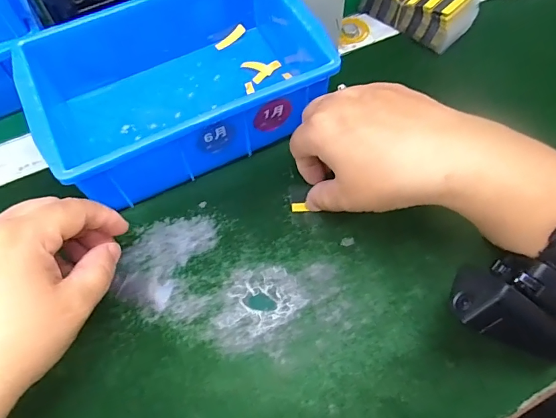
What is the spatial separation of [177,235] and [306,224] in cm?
9.1

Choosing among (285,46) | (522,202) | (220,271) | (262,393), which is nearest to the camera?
(522,202)

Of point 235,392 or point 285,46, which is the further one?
point 285,46

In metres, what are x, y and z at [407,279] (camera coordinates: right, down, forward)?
(0.086, 0.047, 0.276)

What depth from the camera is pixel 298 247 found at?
287 millimetres

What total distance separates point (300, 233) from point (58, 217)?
0.491 feet

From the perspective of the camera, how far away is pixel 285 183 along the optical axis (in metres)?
0.313

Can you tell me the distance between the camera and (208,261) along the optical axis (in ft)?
0.932

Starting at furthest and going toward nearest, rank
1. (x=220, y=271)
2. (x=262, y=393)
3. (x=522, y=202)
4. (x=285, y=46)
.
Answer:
(x=285, y=46)
(x=220, y=271)
(x=262, y=393)
(x=522, y=202)

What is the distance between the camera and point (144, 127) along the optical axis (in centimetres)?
33.6

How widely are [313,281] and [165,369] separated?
0.106 m

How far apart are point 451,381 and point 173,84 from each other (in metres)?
0.300

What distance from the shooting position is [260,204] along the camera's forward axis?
30.5cm

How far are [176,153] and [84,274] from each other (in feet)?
0.336

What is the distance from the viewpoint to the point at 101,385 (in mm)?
245

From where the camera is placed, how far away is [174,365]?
251 mm

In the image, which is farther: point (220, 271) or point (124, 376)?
point (220, 271)

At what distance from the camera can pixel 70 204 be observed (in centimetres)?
22.1

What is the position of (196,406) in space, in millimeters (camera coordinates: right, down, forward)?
(-47, 114, 239)

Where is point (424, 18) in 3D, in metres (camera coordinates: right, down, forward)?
(0.127, -0.164, 0.366)

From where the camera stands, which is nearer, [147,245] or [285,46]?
[147,245]

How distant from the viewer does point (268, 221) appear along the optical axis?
298mm

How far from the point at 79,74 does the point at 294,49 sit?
175 mm
